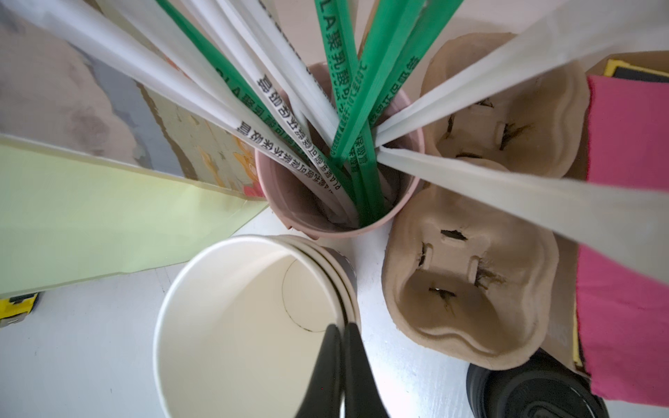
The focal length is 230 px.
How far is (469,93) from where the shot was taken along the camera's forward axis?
0.087m

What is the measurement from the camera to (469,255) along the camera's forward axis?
7.68 inches

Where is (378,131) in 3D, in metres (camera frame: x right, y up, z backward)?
(0.022, 0.042, -0.147)

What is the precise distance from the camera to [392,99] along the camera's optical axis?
0.415 feet

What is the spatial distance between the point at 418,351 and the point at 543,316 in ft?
0.359

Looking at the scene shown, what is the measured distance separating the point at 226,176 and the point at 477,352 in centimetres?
20.9

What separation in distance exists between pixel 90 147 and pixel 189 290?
67 millimetres

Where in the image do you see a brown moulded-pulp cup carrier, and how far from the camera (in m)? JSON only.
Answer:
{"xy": [470, 289], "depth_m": 0.192}

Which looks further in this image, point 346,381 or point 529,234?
point 529,234

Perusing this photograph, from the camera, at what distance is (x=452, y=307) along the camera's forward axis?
0.179 meters

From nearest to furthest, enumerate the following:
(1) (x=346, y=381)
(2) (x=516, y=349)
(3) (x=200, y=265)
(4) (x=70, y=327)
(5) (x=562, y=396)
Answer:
(1) (x=346, y=381) < (3) (x=200, y=265) < (2) (x=516, y=349) < (5) (x=562, y=396) < (4) (x=70, y=327)

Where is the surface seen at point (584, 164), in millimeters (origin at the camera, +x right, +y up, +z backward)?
(166, 25, -160)

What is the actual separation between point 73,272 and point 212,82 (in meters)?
0.143

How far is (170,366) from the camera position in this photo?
0.104 meters

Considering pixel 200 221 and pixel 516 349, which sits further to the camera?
pixel 200 221

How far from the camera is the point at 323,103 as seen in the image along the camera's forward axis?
12.7 centimetres

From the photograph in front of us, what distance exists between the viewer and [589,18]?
0.181 ft

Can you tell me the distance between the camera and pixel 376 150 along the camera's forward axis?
0.157 m

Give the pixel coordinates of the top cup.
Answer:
(235, 326)
